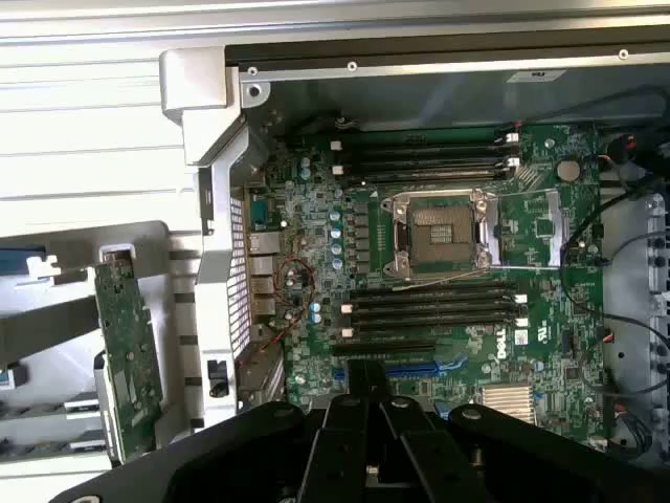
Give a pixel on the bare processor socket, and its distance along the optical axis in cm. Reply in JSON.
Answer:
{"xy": [439, 233], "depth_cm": 35.9}

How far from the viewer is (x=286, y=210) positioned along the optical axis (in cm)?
36.1

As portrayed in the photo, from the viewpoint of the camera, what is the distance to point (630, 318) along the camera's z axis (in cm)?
36.0

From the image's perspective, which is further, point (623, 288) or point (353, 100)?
point (623, 288)

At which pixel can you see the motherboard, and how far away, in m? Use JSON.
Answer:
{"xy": [533, 224], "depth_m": 0.360}

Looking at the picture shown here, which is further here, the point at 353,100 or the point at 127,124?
the point at 127,124

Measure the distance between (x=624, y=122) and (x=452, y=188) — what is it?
154 millimetres

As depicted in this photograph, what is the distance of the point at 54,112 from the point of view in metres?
0.375

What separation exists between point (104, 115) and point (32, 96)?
0.068 m

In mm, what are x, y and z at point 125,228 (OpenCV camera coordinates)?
(-190, -25, 372)

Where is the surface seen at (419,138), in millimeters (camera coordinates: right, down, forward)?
(74, -102, 357)

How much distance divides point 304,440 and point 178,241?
1.038 ft

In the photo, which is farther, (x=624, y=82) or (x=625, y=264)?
(x=625, y=264)

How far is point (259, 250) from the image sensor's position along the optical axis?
33.2cm

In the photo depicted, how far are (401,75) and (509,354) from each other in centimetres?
26.3

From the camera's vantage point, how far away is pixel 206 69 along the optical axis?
0.679 feet

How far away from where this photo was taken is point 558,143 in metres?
0.357

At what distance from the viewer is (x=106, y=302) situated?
0.302 metres

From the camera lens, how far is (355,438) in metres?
0.090
